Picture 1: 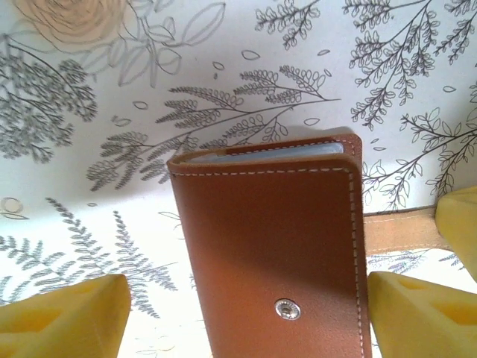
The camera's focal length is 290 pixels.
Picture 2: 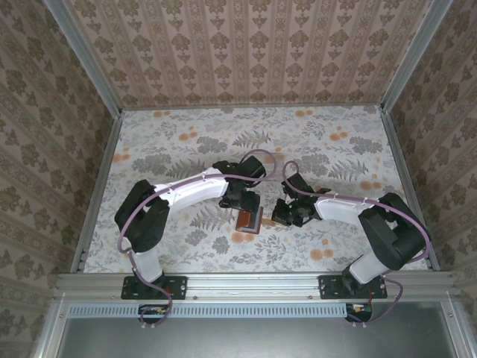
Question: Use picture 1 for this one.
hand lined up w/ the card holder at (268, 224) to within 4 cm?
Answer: yes

